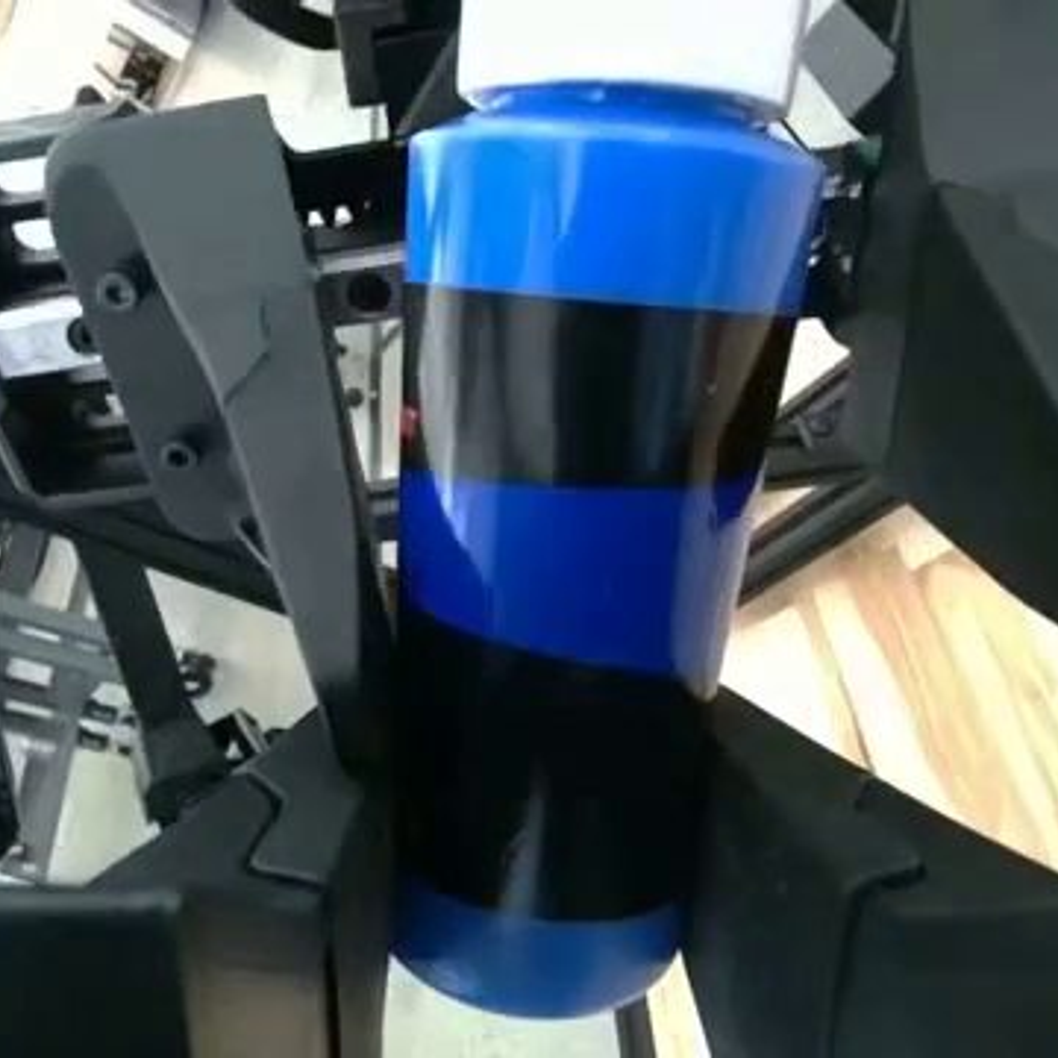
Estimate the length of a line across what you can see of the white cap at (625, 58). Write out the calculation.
Actual size ≈ 2.7 cm
Edge pixels: (459, 58), (797, 58)
Size in the image = 797 - 459 = 338 px
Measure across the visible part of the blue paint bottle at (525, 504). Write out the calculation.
Actual size ≈ 3.0 cm
Edge pixels: (404, 501), (744, 510)
Size in the image = √((744 - 404)² + (510 - 501)²) = 340 px
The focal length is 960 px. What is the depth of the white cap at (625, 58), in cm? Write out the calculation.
Depth = focal length · actual size / size in the image = 960 · 2.7 / 338 = 7.7 cm
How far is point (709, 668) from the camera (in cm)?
8.6
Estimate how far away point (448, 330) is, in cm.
8.0
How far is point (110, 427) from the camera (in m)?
0.157
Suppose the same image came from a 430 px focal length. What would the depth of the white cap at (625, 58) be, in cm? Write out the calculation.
Depth = focal length · actual size / size in the image = 430 · 2.7 / 338 = 3.4 cm
